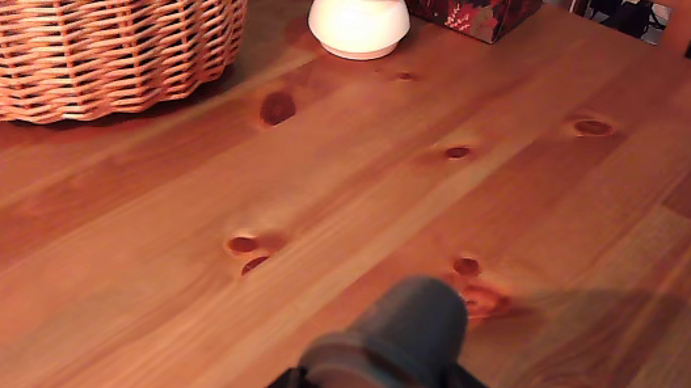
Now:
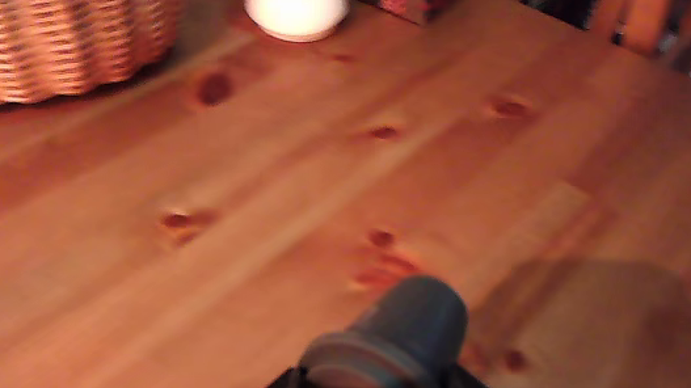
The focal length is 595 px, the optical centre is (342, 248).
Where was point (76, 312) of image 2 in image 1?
[138, 343]
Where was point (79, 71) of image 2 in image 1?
[138, 87]
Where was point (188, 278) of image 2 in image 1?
[257, 307]
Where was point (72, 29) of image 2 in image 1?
[133, 42]
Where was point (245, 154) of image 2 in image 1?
[312, 174]
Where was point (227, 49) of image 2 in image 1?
[288, 67]
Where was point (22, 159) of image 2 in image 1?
[80, 178]
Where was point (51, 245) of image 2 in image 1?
[111, 270]
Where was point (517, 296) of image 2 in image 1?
[624, 333]
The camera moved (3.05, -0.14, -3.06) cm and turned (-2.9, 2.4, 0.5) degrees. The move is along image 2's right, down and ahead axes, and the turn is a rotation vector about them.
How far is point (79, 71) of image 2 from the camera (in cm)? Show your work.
Match in image 1: (138, 87)
Lens distortion: small
Corrected for the turn = (138, 87) rotated by (2.9, -2.4, -0.5) degrees = (105, 53)
Parallax in x = 105 - 79 = 26 px
Pixels from centre = 105 - 342 = -237 px
Depth = (focal length · move right - pixels from centre · move ahead) / parallax = (595 · 3.05 - (-237) · (-3.06)) / 26 = (1814.75 - 725.22) / 26 = 1089.53 / 26 = 41.9 cm
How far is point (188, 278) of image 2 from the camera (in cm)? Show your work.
Match in image 1: (257, 307)
Lens distortion: small
Corrected for the turn = (257, 307) rotated by (2.9, -2.4, -0.5) degrees = (232, 278)
Parallax in x = 232 - 188 = 44 px
Pixels from centre = 232 - 342 = -110 px
Depth = (focal length · move right - pixels from centre · move ahead) / parallax = (595 · 3.05 - (-110) · (-3.06)) / 44 = (1814.75 - 336.6) / 44 = 1478.15 / 44 = 33.6 cm
